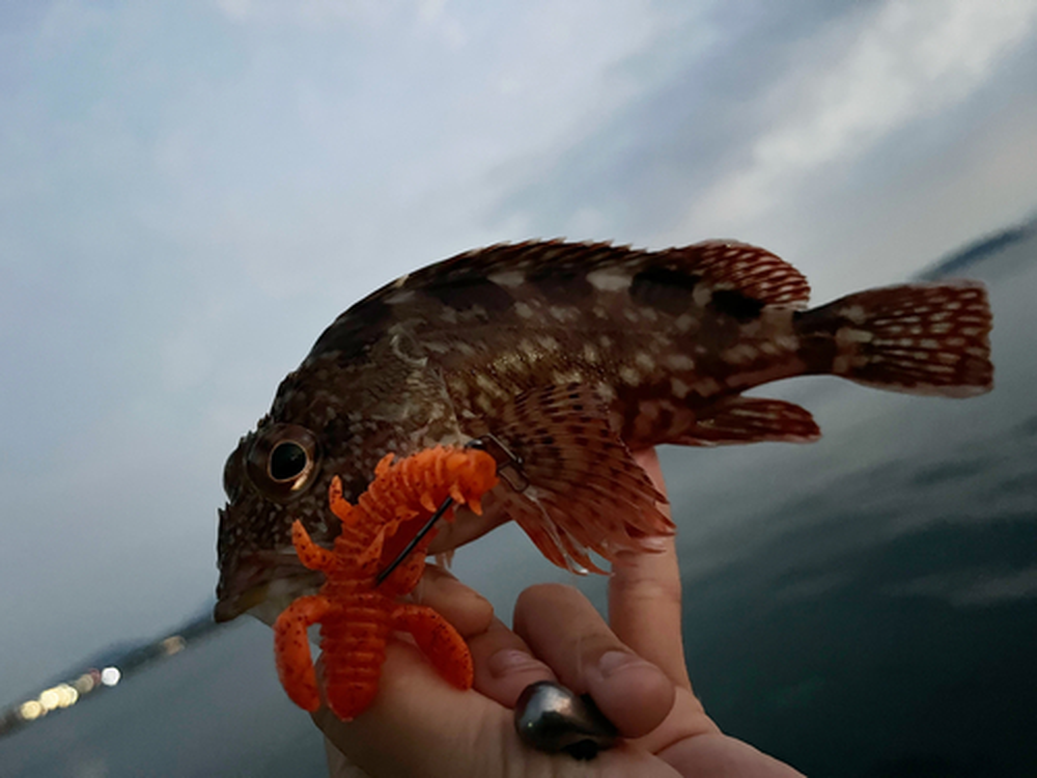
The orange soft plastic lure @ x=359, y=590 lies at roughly 11 cm from the camera.
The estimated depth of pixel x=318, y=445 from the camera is 15 cm.
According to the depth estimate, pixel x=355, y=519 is 10 cm from the camera.
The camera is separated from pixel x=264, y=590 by 13 cm.
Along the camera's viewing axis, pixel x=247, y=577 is 14 cm out.
